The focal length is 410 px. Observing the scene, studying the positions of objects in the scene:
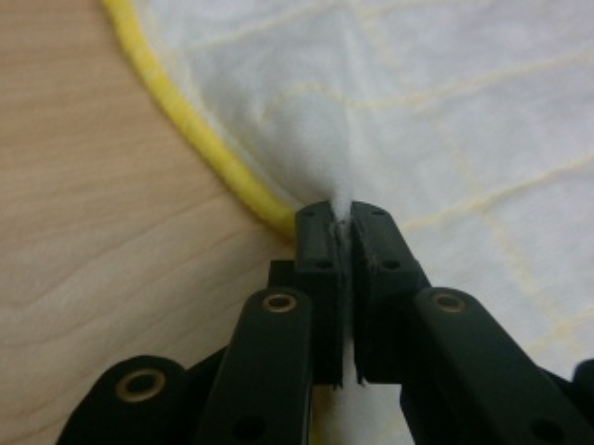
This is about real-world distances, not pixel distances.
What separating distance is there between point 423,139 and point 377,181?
0.112ft

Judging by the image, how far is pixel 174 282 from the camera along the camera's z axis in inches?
4.34

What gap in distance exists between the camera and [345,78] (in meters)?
0.148

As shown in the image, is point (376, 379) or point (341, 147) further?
point (341, 147)

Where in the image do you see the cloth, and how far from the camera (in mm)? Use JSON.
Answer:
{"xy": [514, 111], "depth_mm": 168}

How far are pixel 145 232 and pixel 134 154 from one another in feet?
0.087

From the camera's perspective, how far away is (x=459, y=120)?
15.9cm

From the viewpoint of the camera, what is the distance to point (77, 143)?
0.124 meters

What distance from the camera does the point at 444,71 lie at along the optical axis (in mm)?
171

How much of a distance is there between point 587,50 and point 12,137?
24.6cm

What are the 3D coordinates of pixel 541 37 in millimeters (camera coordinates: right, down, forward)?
(117, -89, 196)

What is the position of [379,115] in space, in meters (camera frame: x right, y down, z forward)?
(0.030, -0.039, 0.148)

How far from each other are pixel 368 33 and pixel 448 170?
68mm

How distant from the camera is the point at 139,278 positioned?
0.357 ft

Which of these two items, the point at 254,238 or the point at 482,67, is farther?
the point at 482,67

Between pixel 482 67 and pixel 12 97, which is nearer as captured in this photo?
pixel 12 97

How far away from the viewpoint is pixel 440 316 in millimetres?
67

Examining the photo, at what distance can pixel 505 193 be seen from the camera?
0.147 metres
